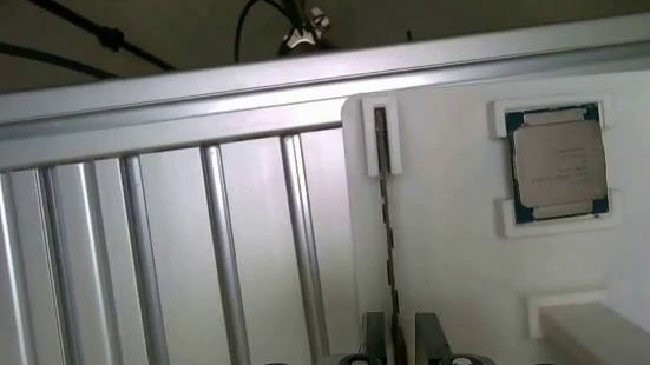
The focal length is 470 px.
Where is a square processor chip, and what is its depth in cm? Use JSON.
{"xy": [555, 143], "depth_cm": 21.4}
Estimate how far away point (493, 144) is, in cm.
22.5
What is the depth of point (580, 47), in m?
0.237
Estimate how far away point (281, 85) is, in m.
0.231
